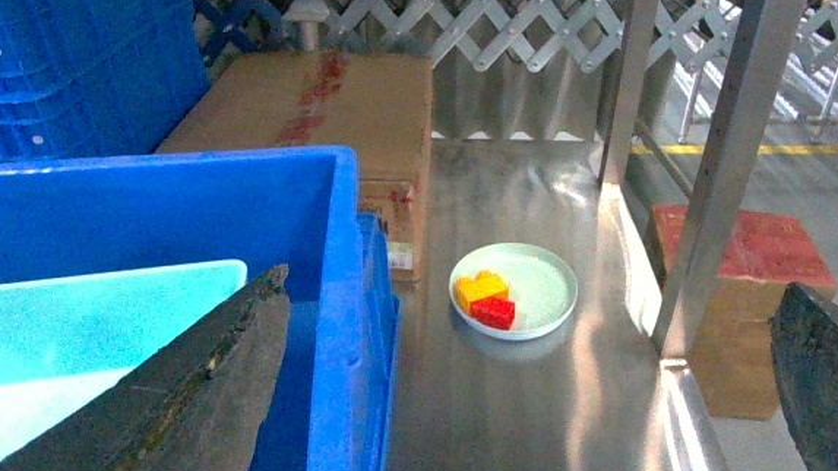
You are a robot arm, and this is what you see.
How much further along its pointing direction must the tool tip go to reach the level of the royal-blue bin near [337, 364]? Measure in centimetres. 13.6 cm
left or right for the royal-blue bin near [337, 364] left
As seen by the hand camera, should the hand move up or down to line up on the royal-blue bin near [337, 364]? down
